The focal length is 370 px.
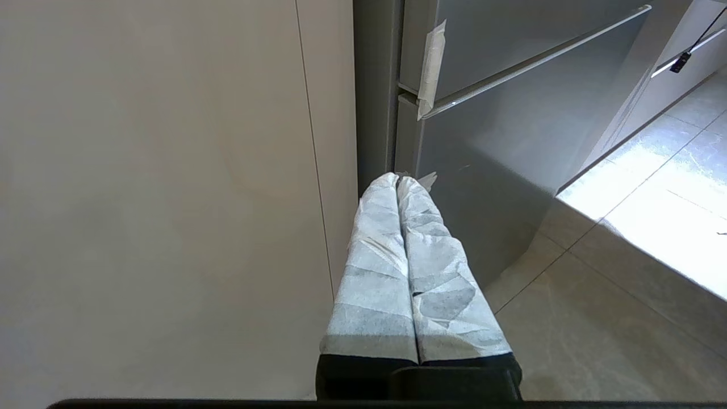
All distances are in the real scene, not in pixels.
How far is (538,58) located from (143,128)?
1.707ft

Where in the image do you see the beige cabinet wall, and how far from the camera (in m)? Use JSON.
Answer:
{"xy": [170, 170], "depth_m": 0.362}

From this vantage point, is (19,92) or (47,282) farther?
(47,282)

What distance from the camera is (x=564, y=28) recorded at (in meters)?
0.54

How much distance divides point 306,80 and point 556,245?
1.21 meters

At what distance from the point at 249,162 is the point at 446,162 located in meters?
0.27

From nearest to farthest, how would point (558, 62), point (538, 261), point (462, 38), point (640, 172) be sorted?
point (462, 38) → point (558, 62) → point (538, 261) → point (640, 172)

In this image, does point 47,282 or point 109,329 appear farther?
point 109,329

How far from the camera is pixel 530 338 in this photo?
3.539 feet

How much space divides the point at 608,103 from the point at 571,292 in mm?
608

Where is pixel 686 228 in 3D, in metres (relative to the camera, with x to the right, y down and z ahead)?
(1.187, 0.078, 1.347)

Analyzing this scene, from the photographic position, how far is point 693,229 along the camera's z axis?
1341 mm

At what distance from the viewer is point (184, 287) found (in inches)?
18.47

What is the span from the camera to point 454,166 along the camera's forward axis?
55.3cm

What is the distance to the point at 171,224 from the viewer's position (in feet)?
1.31

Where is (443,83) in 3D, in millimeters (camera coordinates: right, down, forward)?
(92, -143, 425)

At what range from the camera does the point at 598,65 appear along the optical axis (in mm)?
692

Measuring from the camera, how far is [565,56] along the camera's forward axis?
0.58 meters
